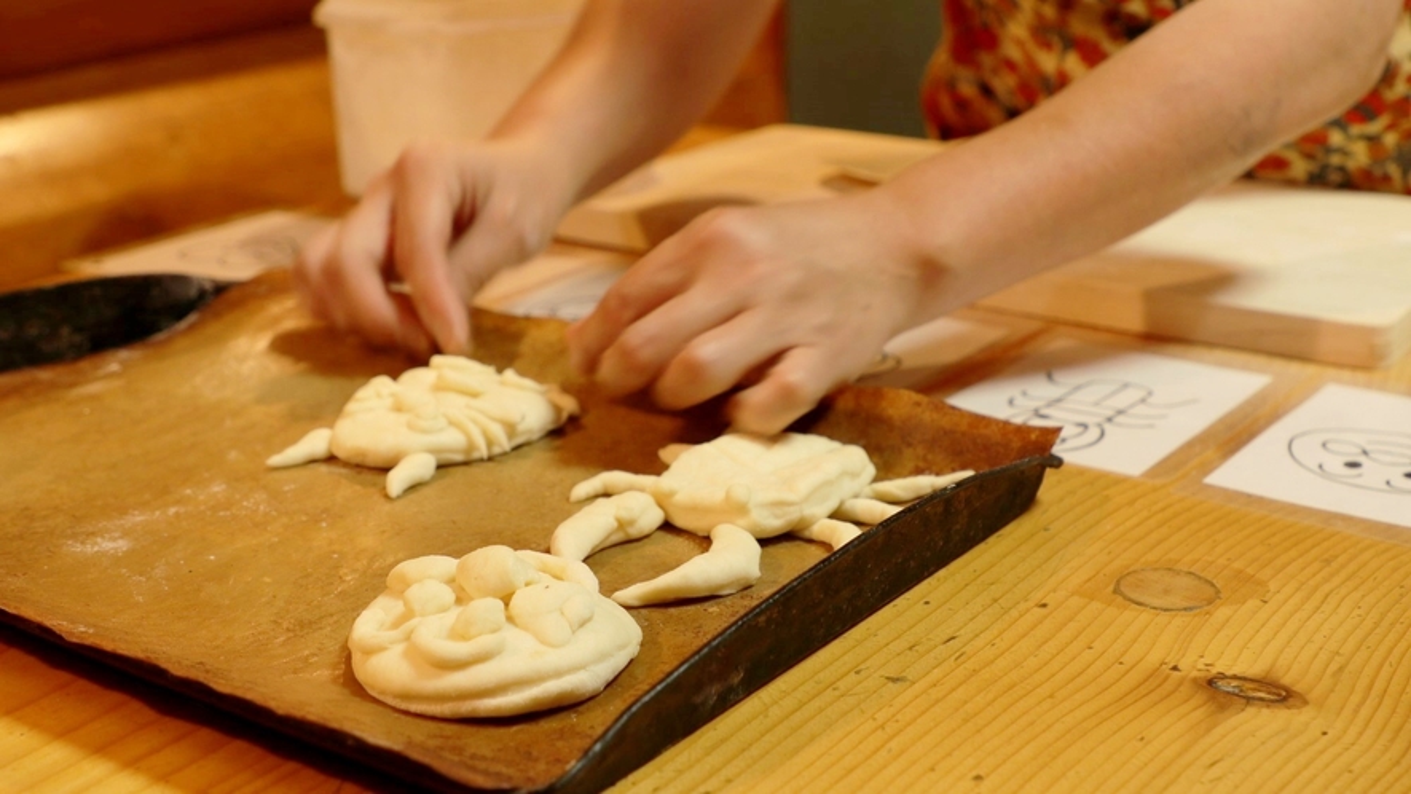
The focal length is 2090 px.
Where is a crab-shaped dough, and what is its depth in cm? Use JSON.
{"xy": [737, 507], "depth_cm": 63.7}
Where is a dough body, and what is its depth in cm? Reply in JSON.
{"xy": [491, 636], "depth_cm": 55.9}
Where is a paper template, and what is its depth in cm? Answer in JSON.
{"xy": [1112, 400], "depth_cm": 77.6}
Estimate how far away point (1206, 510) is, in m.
0.680
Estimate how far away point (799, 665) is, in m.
0.597
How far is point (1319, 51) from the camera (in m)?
0.753
